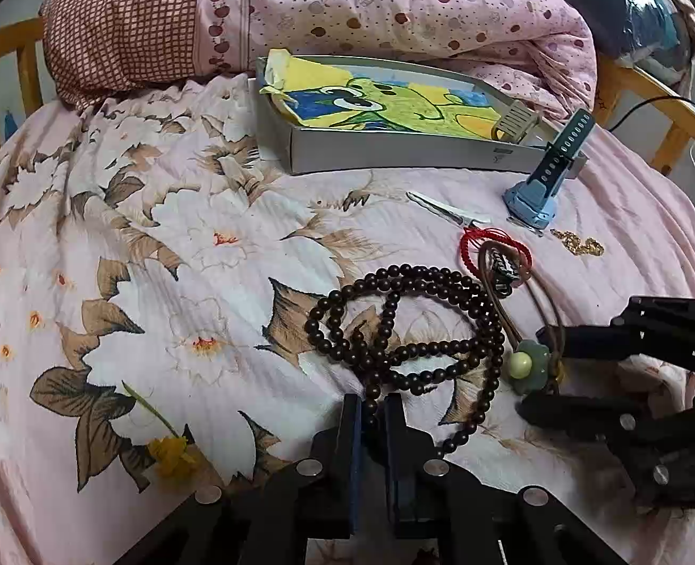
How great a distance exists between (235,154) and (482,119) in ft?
1.060

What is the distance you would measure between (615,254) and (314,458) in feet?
0.976

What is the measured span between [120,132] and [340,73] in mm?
276

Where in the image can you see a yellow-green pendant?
(527, 369)

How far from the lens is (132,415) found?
9.6 cm

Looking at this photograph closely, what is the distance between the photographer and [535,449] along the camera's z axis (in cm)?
10.4

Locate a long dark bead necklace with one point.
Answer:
[408,329]

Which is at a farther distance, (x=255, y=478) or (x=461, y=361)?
(x=461, y=361)

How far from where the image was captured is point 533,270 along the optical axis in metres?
0.184

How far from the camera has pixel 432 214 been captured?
0.647 ft

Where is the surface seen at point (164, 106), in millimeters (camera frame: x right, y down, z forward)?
(-213, -210, 297)

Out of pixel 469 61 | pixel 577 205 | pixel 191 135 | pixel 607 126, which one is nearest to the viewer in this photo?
pixel 191 135

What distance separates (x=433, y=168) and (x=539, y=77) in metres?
0.478

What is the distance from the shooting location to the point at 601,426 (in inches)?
3.52

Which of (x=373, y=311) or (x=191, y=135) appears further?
(x=191, y=135)

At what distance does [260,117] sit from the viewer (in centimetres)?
27.3

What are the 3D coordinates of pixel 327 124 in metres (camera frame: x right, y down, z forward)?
(-0.020, -0.146, 0.276)

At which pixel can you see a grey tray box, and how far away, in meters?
[391, 147], 0.220 meters

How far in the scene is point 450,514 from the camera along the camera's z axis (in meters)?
0.054

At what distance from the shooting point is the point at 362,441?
103 mm
